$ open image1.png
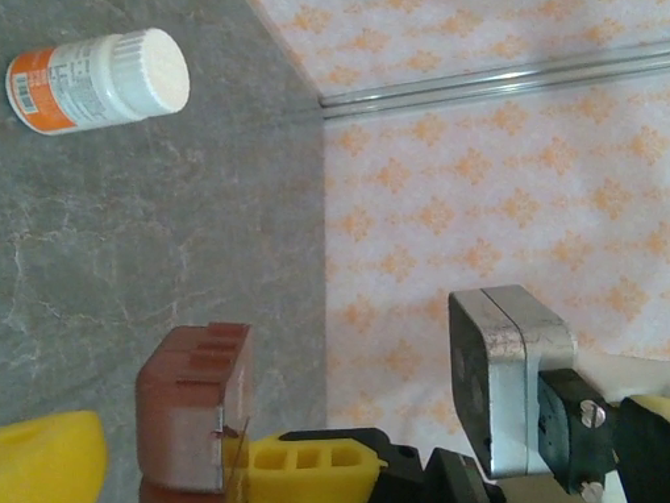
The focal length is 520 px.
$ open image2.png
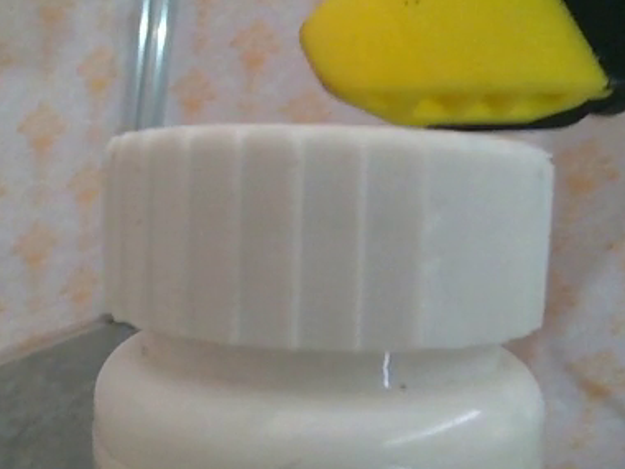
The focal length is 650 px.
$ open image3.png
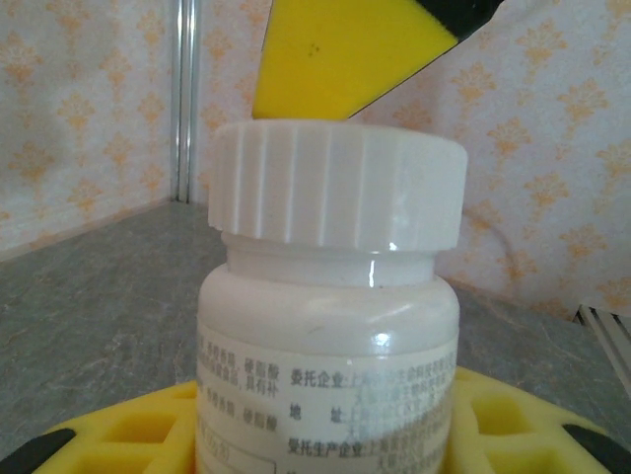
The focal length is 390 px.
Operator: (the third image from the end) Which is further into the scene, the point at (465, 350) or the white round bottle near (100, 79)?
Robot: As for the point at (465, 350) and the white round bottle near (100, 79), the farther away is the white round bottle near (100, 79).
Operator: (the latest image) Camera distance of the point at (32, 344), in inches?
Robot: Measured from the camera, the point at (32, 344) is 13.7 inches away.
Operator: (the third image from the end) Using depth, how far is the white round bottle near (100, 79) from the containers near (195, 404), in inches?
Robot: The actual distance between the white round bottle near (100, 79) and the containers near (195, 404) is close to 7.7 inches.
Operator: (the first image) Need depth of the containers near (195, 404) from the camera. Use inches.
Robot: The distance between the lens and the containers near (195, 404) is 4.4 inches.
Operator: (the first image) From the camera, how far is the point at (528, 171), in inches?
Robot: The point at (528, 171) sits 29.7 inches from the camera.
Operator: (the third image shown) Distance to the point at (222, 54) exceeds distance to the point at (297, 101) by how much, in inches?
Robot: Compared with the point at (297, 101), the point at (222, 54) is farther from the lens by 22.5 inches.
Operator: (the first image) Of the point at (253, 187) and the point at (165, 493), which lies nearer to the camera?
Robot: Of the point at (165, 493) and the point at (253, 187), the one nearer the lens is the point at (165, 493).
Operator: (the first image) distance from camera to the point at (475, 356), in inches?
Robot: The point at (475, 356) sits 5.3 inches from the camera.
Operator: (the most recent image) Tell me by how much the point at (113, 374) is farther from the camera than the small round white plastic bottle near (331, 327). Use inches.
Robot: How much farther the point at (113, 374) is than the small round white plastic bottle near (331, 327) from the camera: 11.0 inches.
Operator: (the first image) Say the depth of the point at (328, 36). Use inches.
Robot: The distance from the camera to the point at (328, 36) is 27.2 inches.
